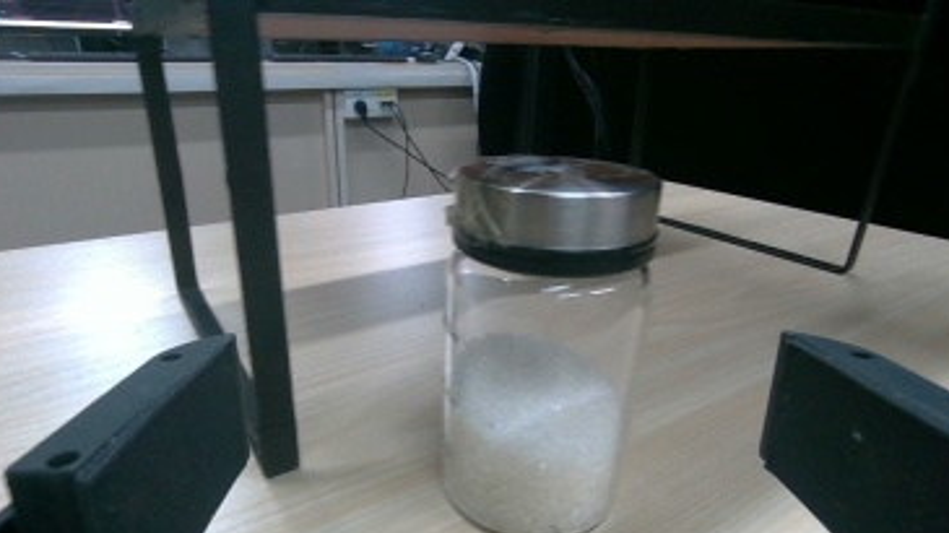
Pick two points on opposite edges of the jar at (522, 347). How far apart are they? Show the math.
Actual size ≈ 6.2 cm
Edges: (447, 341), (631, 356)
Apparent size = √((631 - 447)² + (356 - 341)²) = 185 px
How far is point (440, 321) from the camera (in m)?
0.395
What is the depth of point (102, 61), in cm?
137.2
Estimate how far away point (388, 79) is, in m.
1.639
